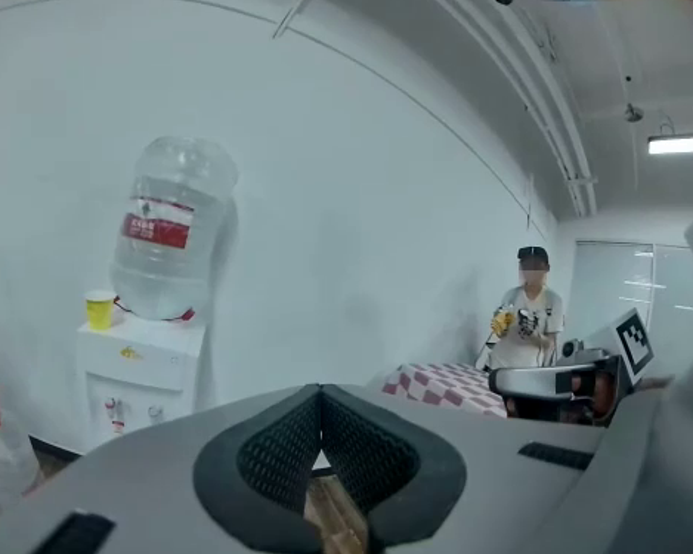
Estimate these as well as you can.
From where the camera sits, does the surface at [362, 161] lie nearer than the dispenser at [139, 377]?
Nope
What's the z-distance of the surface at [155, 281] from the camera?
402 millimeters
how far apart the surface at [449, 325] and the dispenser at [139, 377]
1461 millimeters
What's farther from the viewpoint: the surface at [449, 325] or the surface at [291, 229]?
The surface at [449, 325]
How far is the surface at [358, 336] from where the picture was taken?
977 millimeters
